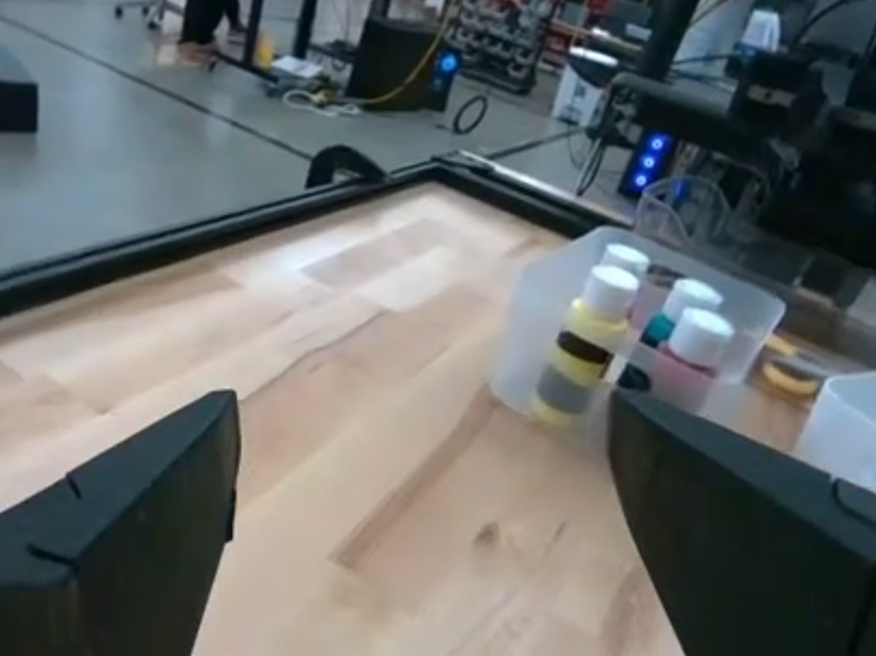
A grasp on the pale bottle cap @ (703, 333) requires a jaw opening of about 2.8 cm.
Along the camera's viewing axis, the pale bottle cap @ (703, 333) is 36.5 cm out.
